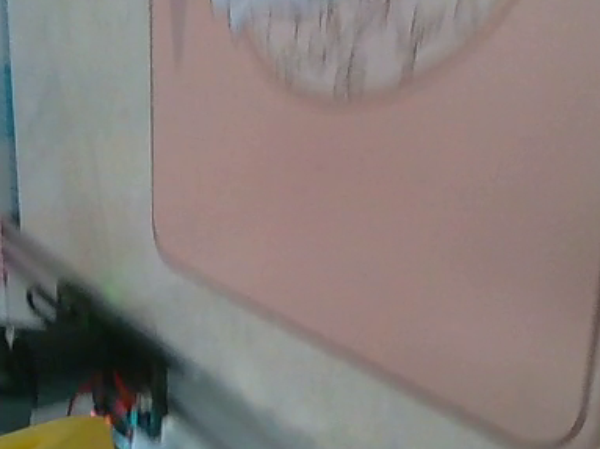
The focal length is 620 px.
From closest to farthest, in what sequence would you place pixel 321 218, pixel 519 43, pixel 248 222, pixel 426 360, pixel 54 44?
pixel 519 43
pixel 426 360
pixel 321 218
pixel 248 222
pixel 54 44

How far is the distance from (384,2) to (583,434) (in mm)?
98

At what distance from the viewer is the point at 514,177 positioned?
0.372 ft

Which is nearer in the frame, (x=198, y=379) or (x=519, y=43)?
(x=519, y=43)

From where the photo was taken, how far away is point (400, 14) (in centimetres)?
13.1

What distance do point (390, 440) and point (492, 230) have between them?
0.182 meters

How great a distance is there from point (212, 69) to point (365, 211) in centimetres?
7.7

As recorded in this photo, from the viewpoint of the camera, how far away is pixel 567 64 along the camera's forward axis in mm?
102

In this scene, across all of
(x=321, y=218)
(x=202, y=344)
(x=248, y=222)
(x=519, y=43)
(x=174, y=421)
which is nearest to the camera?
(x=519, y=43)

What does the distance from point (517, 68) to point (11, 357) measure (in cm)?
44.3

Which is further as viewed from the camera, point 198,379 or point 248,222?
point 198,379

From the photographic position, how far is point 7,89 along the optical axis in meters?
0.730

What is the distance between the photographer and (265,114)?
0.174 meters

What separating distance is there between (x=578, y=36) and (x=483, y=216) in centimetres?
3.8

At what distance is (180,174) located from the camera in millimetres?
215

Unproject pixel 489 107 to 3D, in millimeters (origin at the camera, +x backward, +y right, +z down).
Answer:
(-116, 37, -23)

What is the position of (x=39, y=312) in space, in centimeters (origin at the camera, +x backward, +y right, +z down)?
(-60.8, -24.4, 8.3)

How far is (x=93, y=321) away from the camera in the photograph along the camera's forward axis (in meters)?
0.514

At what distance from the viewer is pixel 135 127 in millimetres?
441

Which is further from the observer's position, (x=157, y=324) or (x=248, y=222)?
(x=157, y=324)

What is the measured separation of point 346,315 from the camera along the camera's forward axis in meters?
0.157

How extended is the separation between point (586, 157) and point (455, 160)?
0.029 metres

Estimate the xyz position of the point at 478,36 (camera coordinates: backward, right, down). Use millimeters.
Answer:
(-116, 35, -36)
